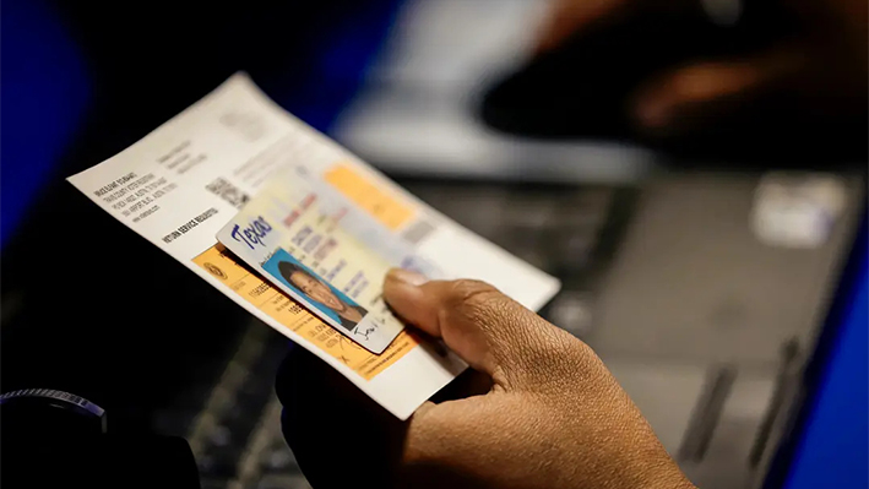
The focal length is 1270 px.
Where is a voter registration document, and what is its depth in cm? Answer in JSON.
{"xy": [300, 235], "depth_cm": 35.8}
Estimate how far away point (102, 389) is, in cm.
34.7
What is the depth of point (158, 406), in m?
0.359
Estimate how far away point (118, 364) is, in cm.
35.8
